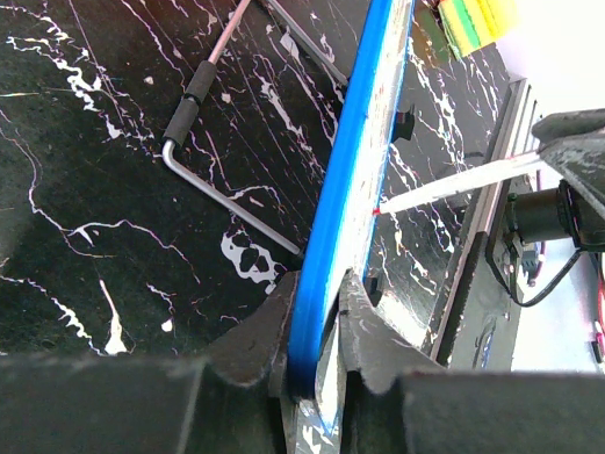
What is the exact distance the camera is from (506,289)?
52.1cm

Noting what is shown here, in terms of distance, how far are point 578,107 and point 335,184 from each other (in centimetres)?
82.0

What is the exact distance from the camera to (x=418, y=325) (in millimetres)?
385

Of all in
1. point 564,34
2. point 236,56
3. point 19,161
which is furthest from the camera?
point 564,34

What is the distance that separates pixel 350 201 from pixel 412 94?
366mm

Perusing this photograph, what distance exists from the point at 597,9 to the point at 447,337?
532 mm

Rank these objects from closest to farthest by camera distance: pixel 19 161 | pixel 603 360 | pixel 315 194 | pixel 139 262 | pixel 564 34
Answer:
pixel 19 161 < pixel 139 262 < pixel 315 194 < pixel 564 34 < pixel 603 360

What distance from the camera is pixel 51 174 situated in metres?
0.197

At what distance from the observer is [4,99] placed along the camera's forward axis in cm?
18.8

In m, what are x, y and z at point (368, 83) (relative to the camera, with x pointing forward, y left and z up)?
(0.114, -0.017, 0.037)

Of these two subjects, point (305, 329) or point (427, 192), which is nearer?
point (305, 329)

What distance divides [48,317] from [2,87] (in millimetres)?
96

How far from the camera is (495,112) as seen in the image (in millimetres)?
609

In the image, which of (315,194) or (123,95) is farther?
(315,194)

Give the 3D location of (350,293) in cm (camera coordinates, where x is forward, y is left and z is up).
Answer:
(12.7, -1.3, -1.9)

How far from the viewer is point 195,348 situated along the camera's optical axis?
232 millimetres

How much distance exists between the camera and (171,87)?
0.808 ft

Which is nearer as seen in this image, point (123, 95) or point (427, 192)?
point (123, 95)

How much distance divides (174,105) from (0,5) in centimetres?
8.3

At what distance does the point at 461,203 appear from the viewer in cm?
48.6

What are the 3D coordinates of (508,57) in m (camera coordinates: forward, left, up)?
(0.715, -0.334, 0.275)

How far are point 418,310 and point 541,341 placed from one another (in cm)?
31.3

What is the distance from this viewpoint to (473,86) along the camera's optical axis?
1.856ft
